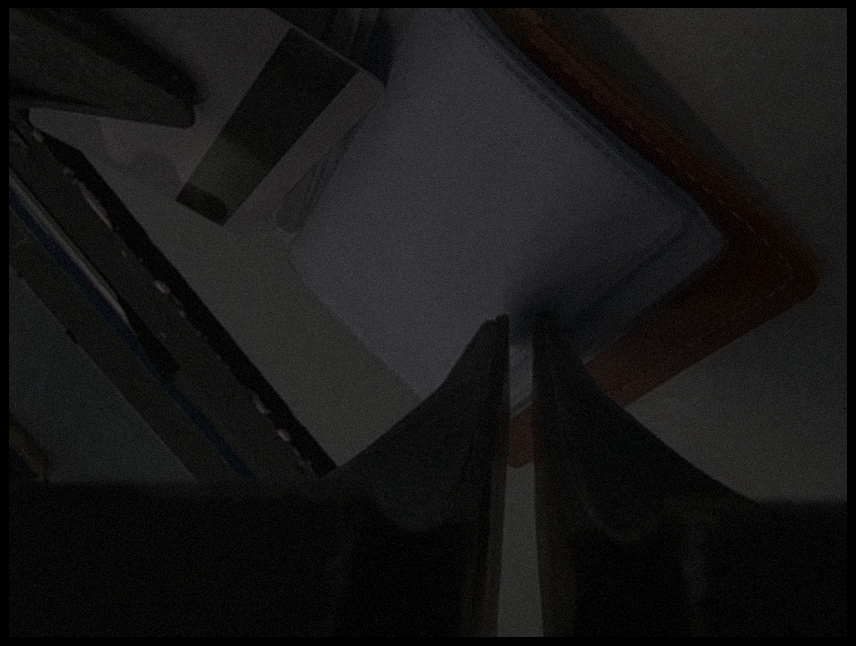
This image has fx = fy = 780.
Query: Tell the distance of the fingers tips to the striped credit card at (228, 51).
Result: around 2.9 inches
